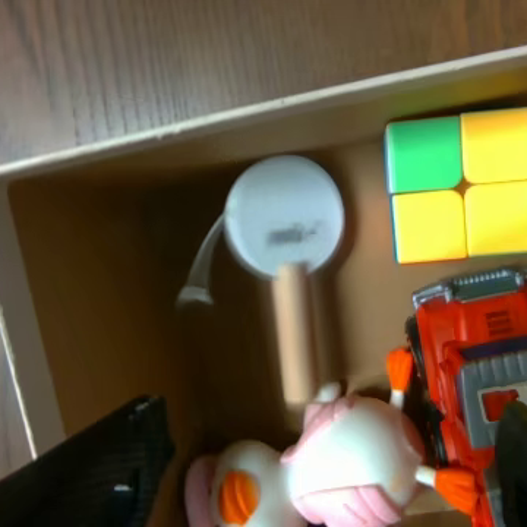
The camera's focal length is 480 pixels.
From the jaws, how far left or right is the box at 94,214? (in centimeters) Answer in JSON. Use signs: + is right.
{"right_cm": -9.1}
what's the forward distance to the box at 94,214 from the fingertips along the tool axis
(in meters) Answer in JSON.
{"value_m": 0.102}
